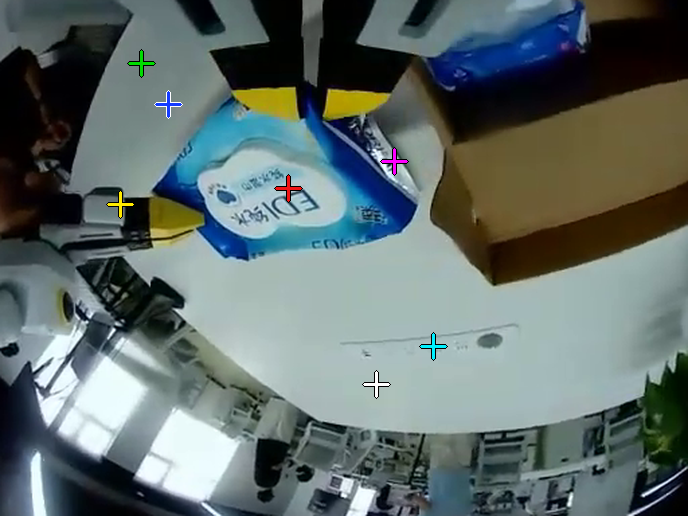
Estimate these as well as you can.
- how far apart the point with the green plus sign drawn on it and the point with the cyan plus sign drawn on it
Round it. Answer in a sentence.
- The vector from the point with the green plus sign drawn on it to the point with the cyan plus sign drawn on it has a length of 22 inches.
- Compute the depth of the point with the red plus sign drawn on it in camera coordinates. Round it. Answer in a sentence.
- The point with the red plus sign drawn on it sits 6 inches from the camera.
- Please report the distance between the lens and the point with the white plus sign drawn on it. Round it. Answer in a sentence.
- The distance between the lens and the point with the white plus sign drawn on it is 23 inches.
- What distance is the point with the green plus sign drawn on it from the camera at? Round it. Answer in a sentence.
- The distance between the lens and the point with the green plus sign drawn on it is 8 inches.
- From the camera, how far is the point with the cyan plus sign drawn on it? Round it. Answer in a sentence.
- The point with the cyan plus sign drawn on it sits 16 inches from the camera.
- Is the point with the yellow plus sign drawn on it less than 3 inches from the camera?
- No
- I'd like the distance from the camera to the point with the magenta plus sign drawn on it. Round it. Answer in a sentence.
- The point with the magenta plus sign drawn on it has a depth from the camera of 9 inches.
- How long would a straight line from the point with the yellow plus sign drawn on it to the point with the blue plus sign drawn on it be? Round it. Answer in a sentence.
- Between the point with the yellow plus sign drawn on it and the point with the blue plus sign drawn on it, the distance is 7 inches.
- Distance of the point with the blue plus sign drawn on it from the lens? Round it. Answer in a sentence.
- The z-distance from the camera to the point with the blue plus sign drawn on it is 9 inches.
